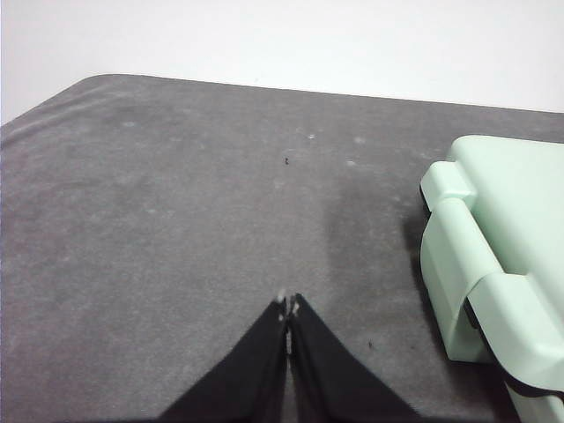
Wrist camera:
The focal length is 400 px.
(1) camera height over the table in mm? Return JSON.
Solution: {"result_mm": 208}
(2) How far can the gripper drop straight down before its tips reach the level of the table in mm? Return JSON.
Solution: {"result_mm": 116}
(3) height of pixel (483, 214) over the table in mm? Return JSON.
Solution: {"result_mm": 71}
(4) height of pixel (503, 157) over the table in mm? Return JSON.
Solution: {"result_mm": 86}
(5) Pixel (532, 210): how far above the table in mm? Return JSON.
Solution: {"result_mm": 86}
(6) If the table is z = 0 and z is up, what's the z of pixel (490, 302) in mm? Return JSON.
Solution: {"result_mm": 69}
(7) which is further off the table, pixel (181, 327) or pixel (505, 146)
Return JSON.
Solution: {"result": "pixel (505, 146)"}
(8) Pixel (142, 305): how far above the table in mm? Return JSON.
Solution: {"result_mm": 0}
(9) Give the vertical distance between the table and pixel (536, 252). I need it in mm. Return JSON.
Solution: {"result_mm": 84}
